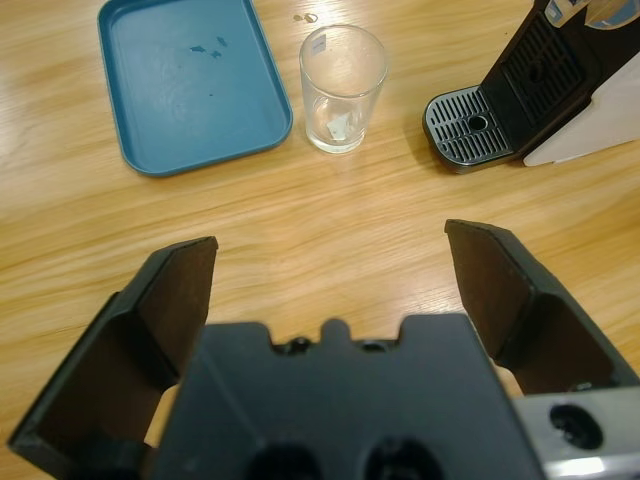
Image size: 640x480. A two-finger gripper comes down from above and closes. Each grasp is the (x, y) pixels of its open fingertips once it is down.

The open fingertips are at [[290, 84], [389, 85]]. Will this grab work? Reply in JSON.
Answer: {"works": true}

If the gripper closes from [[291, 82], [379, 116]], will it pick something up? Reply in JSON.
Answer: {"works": true}

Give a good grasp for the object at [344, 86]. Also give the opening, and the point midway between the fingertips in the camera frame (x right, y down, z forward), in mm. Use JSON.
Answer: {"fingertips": [[289, 79], [389, 95]], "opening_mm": 90, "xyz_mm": [12, -153, 264]}

